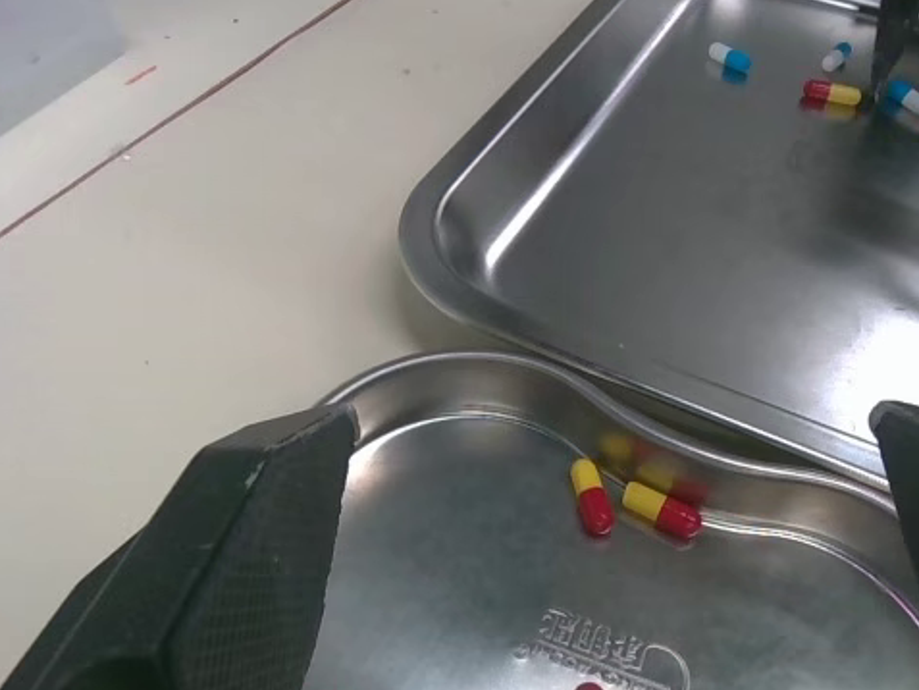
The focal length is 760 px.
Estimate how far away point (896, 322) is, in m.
0.240
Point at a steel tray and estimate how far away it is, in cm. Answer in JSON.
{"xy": [765, 263], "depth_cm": 25.6}
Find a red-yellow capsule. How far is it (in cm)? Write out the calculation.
Location: (675, 517)
Opposite edges: (624, 496), (700, 529)
Size in pixels = sqrt((700 - 624)^2 + (529 - 496)^2) = 83 px
Real size: about 2.1 cm
Depth = focal length * real size / size in pixels = 760 * 2.1 / 83 = 19.2 cm
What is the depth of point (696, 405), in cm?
19.0
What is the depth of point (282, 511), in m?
0.075
